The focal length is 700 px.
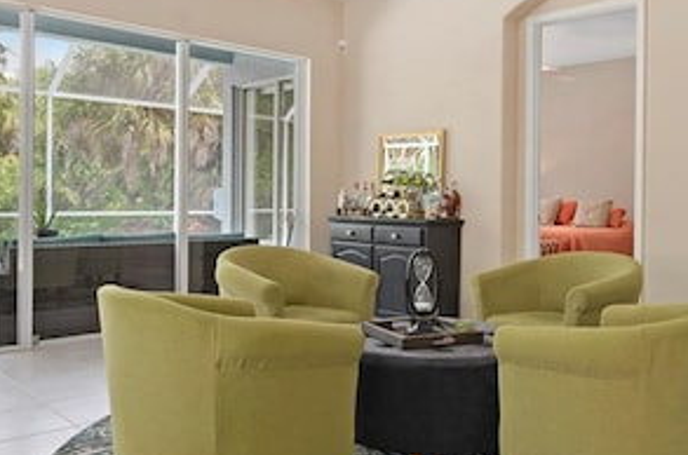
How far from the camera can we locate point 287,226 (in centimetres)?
687

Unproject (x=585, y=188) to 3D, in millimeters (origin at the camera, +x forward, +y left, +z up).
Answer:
(9635, -3369, 548)

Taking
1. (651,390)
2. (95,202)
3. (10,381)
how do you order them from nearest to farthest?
(651,390) < (10,381) < (95,202)

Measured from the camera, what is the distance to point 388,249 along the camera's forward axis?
5896mm

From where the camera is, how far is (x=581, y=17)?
5.32 m

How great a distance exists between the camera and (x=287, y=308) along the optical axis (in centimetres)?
424

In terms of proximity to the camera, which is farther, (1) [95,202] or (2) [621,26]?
(2) [621,26]

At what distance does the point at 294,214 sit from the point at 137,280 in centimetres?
171

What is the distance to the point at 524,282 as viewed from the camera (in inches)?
164

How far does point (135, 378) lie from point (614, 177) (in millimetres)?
8340

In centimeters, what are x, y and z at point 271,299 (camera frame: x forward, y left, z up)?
(371, 37, -37)

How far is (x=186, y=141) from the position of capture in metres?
5.93

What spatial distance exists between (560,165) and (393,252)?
498 cm

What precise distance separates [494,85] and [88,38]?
10.6ft

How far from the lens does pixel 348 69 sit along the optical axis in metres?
6.95

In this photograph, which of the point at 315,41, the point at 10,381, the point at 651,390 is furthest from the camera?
the point at 315,41

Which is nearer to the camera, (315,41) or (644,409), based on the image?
(644,409)

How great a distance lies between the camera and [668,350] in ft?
6.65

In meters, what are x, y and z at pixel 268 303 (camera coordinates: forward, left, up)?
(3.70, 0.39, -0.39)

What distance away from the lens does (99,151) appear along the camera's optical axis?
5.55 m

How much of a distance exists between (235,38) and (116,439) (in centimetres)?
444

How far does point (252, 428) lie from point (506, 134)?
407cm

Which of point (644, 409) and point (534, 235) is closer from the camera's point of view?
point (644, 409)
